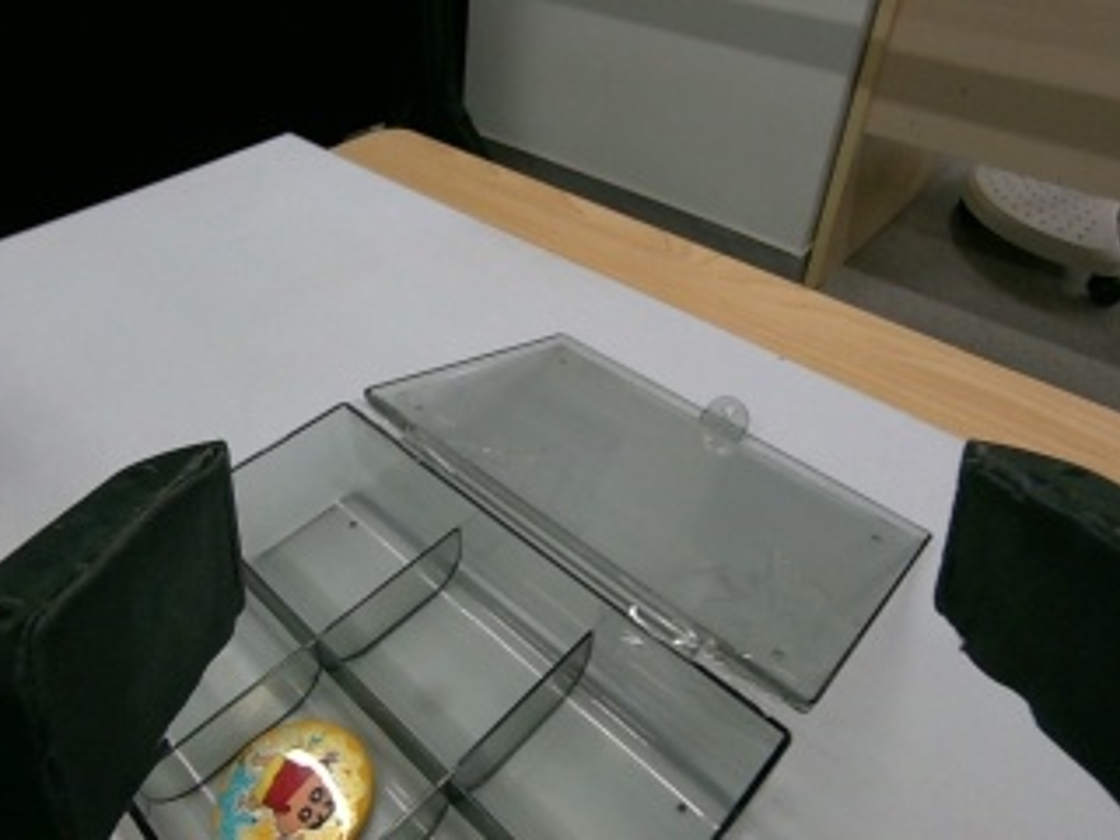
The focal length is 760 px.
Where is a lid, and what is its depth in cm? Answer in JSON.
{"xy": [750, 561], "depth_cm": 25.6}
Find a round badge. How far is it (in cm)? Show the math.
Location: (295, 796)
Endpoints: (229, 780), (372, 780)
Span in pixels = 372 - 229 = 143 px
True span ~ 4.1 cm
Distance from the camera = focal length * true span / span in pixels = 760 * 4.1 / 143 = 21.8 cm
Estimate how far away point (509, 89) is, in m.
1.583
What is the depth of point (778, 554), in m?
0.268
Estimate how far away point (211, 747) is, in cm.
22.3
